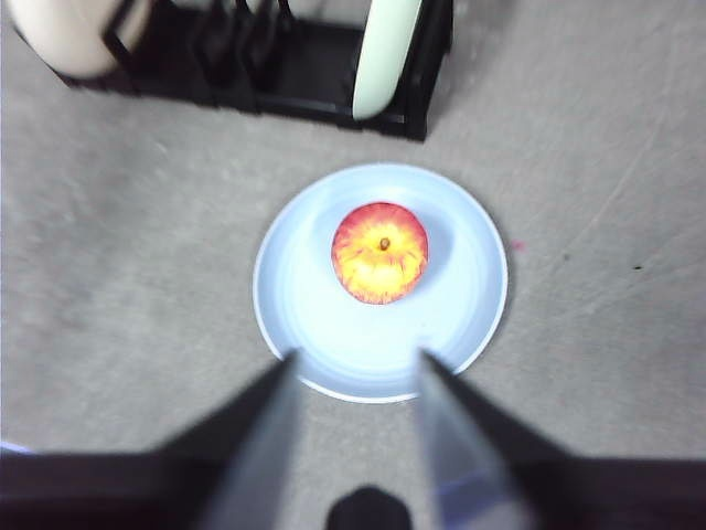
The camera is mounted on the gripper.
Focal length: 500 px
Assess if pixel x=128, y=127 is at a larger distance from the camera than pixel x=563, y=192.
yes
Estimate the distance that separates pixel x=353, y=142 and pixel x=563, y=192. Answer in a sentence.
Pixel x=353, y=142 and pixel x=563, y=192 sit about 19 centimeters from each other.
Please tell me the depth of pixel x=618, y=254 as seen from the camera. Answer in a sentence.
Relative to the camera, pixel x=618, y=254 sits at a depth of 39 centimeters.
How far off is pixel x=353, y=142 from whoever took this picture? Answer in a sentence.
In camera coordinates, pixel x=353, y=142 has a depth of 47 centimeters.
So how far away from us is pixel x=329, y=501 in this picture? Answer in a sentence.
Pixel x=329, y=501 is at a depth of 36 centimeters.
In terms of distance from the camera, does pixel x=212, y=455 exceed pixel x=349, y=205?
no
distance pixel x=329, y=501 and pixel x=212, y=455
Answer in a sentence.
Between pixel x=329, y=501 and pixel x=212, y=455, the distance is 31 centimeters.
